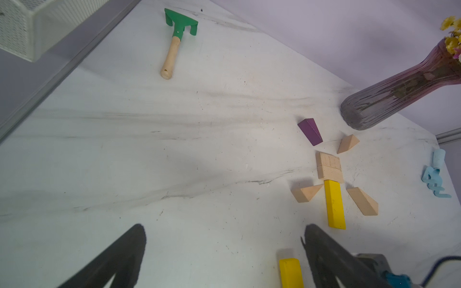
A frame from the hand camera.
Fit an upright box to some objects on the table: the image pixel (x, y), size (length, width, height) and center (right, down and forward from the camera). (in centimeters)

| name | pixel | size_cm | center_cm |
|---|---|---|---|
| wooden triangular block | [304, 195] | [5.2, 2.4, 2.7] | [14.8, 9.3, 32.2] |

